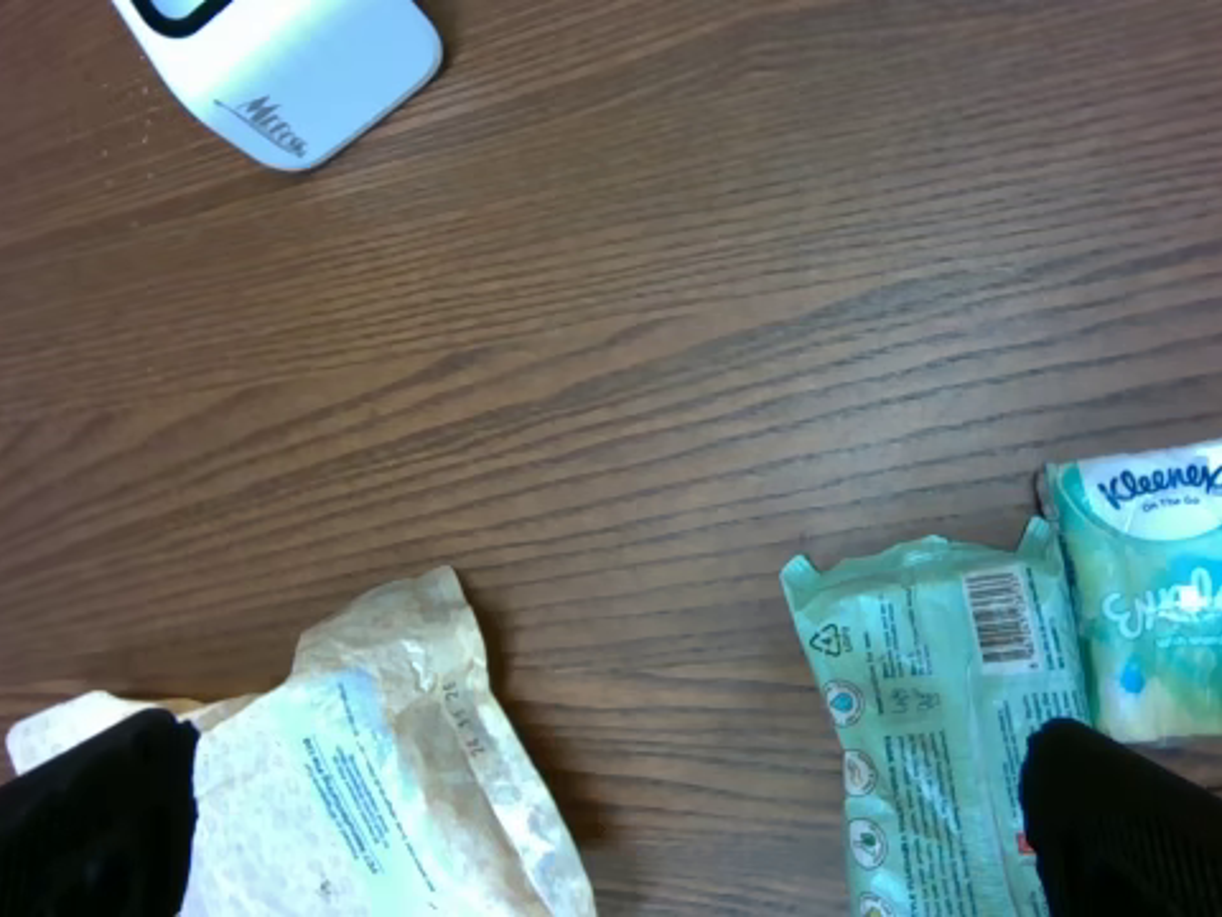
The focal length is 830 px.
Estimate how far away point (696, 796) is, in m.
0.27
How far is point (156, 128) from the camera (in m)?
0.37
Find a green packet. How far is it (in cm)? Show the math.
Position in the image: (933, 622)
Endpoints: (845, 750), (1085, 708)
Size in the image = √((1085 - 845)² + (750 - 708)²) = 244 px
Actual size ≈ 6.4 cm
Depth = focal length · actual size / size in the image = 830 · 6.4 / 244 = 21.8 cm
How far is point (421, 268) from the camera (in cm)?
32.1
